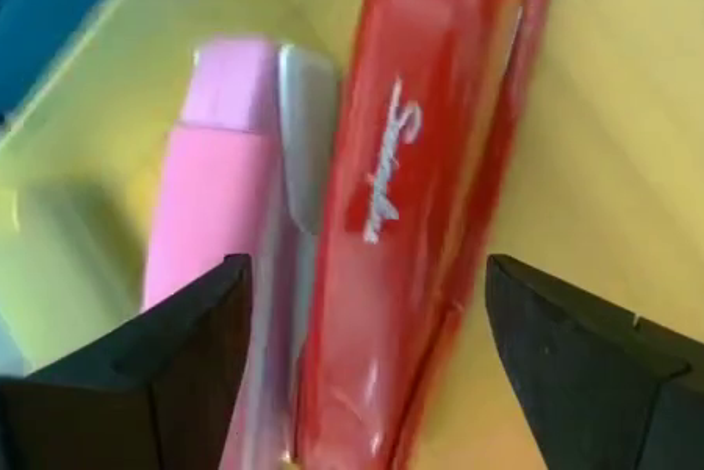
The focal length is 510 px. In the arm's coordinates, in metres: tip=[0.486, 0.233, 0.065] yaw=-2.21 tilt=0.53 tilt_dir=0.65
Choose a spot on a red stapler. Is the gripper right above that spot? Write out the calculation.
Red stapler: pixel (426, 173)
Where the gripper would land: (392, 267)
Error right in the picture ≈ 0.007 m
Error up in the picture ≈ 0.023 m
Picture right, in the arm's axes = (cos(yaw), sin(yaw)) = (cos(-2.21), sin(-2.21)) = (-0.597, -0.803)
Picture up, in the arm's axes = (-sin(yaw), cos(yaw)) = (0.803, -0.597)
Move = error right × picture right + error up × picture up = 0.007 × (-0.597, -0.803) + 0.023 × (0.803, -0.597) = (0.014, -0.019) m
New position = tip + move = (0.486, 0.233) + (0.014, -0.019) = (0.500, 0.214) m
Length of the move = √(0.014² + (-0.019)²) = 0.024 m
Lined up (within 0.02 m)? 0.024 ≥ 0.02, so no
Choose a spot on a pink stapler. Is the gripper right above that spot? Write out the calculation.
Pink stapler: pixel (216, 173)
Where the gripper would land: (392, 267)
Error right in the picture ≈ -0.051 m
Error up in the picture ≈ 0.018 m
Picture right, in the arm's axes = (cos(yaw), sin(yaw)) = (cos(-2.21), sin(-2.21)) = (-0.597, -0.803)
Picture up, in the arm's axes = (-sin(yaw), cos(yaw)) = (0.803, -0.597)
Move = error right × picture right + error up × picture up = -0.051 × (-0.597, -0.803) + 0.018 × (0.803, -0.597) = (0.045, 0.030) m
New position = tip + move = (0.486, 0.233) + (0.045, 0.030) = (0.531, 0.263) m
Length of the move = √(0.045² + 0.030²) = 0.054 m
Lined up (within 0.02 m)? 0.054 ≥ 0.02, so no
